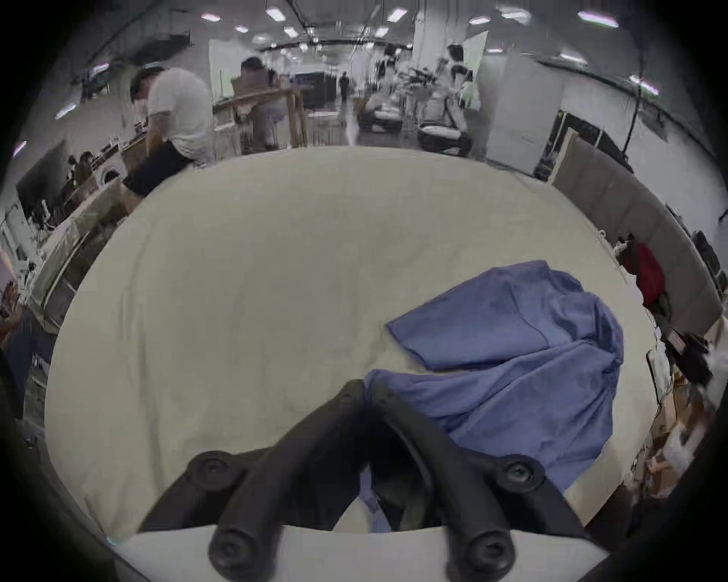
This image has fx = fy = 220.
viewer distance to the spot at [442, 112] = 228.5 cm
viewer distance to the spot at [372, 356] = 23.3 cm
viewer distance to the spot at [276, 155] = 64.1 cm
